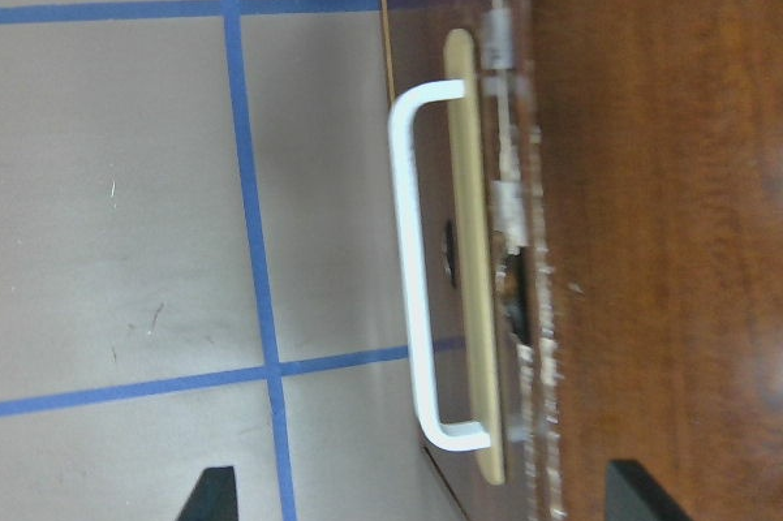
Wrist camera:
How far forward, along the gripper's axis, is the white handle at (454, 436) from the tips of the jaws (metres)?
0.113 m
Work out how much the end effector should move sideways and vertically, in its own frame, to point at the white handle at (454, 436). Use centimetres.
right 2.5 cm and down 3.6 cm
